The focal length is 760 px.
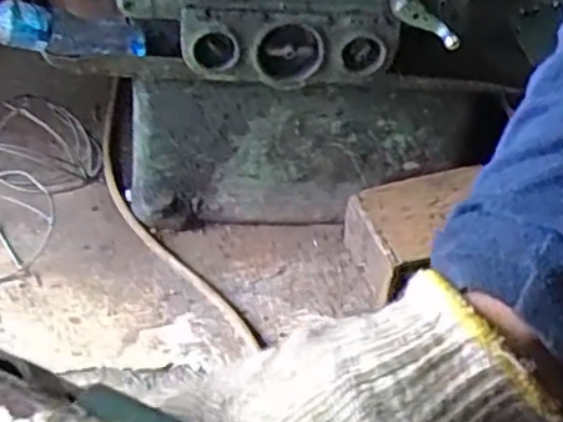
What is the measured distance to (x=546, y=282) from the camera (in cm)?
21.4

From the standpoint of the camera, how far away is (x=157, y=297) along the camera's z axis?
1373 millimetres

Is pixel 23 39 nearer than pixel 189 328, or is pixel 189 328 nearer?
pixel 23 39

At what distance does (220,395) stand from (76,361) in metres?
1.110

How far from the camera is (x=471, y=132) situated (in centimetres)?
141.3

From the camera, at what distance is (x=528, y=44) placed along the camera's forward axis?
1.782 m

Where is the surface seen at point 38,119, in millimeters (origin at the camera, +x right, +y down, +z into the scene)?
(-520, -196, 1611)

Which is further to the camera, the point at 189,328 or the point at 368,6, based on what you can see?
the point at 189,328

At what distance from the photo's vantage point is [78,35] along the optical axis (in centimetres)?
122.8

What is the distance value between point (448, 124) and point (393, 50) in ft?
0.882

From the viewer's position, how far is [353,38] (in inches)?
45.27

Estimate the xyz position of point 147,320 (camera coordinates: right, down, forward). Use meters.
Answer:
(-0.238, 0.195, 1.345)

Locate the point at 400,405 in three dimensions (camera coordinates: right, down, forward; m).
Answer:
(0.032, 0.052, 0.203)

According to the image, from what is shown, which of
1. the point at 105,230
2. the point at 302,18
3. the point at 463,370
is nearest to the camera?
the point at 463,370

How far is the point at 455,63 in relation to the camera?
4.496 feet

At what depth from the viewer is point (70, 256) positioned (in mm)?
1432

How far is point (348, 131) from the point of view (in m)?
1.411

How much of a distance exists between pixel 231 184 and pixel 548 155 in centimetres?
124.2

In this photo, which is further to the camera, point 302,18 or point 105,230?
point 105,230

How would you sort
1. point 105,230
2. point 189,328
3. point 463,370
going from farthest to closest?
point 105,230 > point 189,328 > point 463,370

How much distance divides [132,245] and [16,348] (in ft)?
0.947

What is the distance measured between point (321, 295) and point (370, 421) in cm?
120.0

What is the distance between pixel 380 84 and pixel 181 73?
1.134 feet
